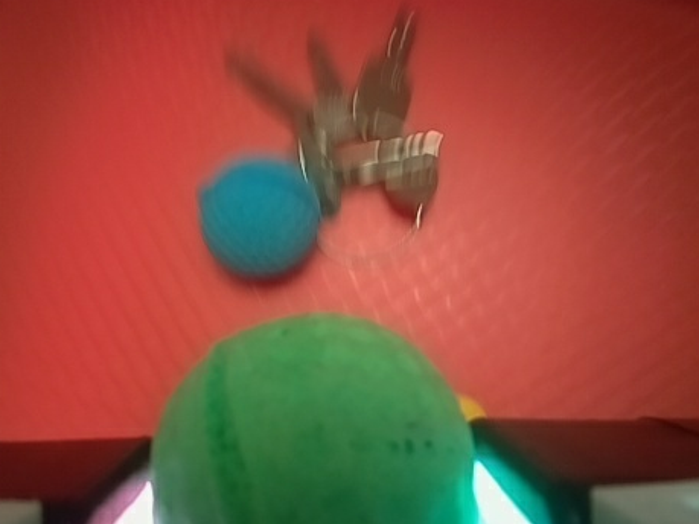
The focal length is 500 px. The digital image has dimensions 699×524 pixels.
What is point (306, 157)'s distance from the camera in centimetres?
18.7

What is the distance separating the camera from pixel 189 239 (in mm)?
182

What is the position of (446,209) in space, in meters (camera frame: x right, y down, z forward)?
(0.035, -0.019, 0.183)

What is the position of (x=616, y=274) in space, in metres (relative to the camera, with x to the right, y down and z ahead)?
(0.092, 0.004, 0.180)

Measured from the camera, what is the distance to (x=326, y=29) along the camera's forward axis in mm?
193

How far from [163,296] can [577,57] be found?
176mm

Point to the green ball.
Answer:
(315,482)

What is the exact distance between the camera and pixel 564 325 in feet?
0.582

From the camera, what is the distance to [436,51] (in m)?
0.192

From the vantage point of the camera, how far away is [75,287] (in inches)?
7.08

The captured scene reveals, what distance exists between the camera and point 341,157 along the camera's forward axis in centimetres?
18.7

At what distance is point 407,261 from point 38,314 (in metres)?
0.140

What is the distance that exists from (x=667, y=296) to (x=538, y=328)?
0.154 ft

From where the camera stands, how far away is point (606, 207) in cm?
18.3

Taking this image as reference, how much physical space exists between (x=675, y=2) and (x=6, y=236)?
0.272m
